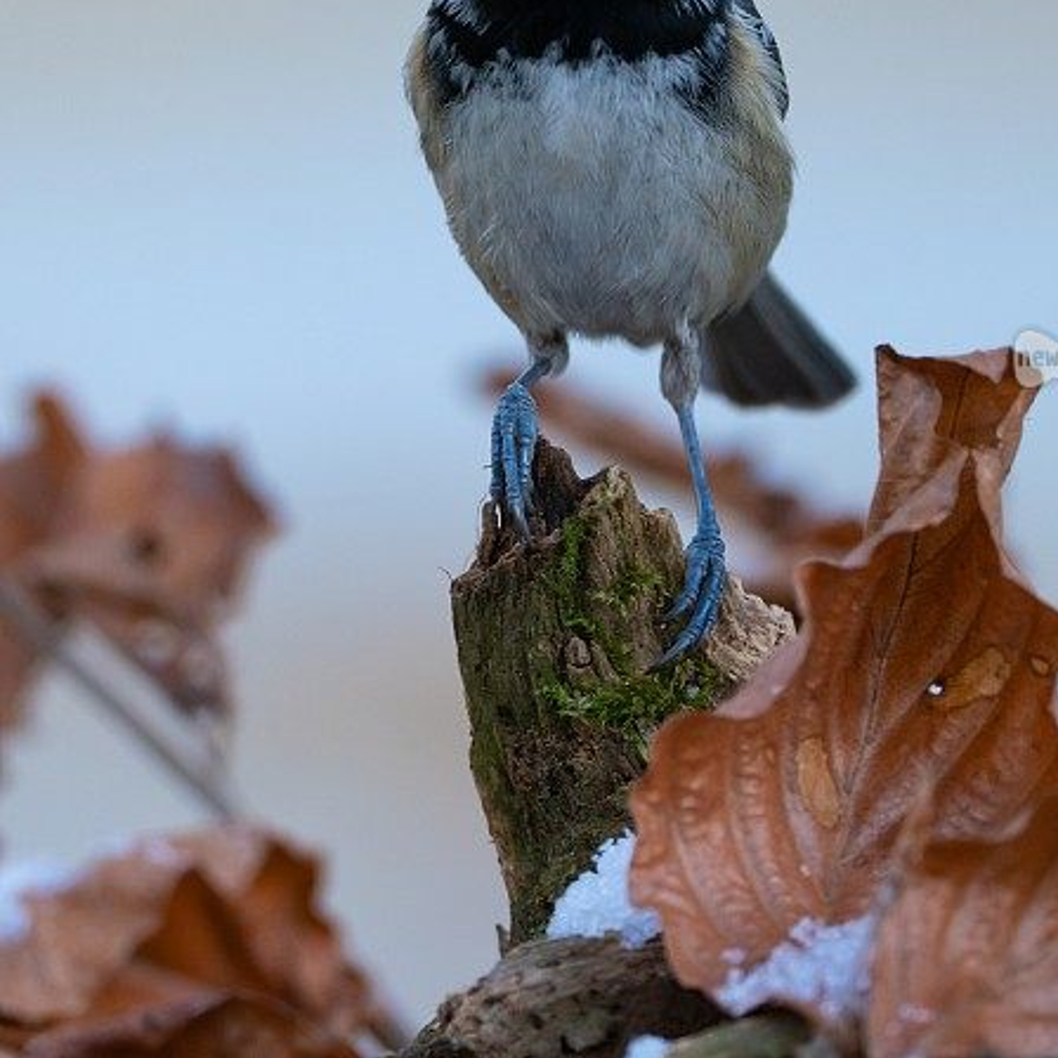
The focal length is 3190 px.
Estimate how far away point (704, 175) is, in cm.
33.9
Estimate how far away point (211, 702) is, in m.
0.337
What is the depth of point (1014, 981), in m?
0.205
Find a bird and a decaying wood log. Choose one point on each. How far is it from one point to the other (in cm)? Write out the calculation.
Bird: pixel (612, 133), depth: about 33.1 cm
Decaying wood log: pixel (579, 671), depth: about 27.2 cm
Gap in the image plane: about 5.0 cm
Depth gap = 33.1 - 27.2 = 5.9 cm
Total distance = sqrt(gap in the image plane^2 + depth gap^2) = sqrt(5.0^2 + 5.9^2) = 7.7 cm
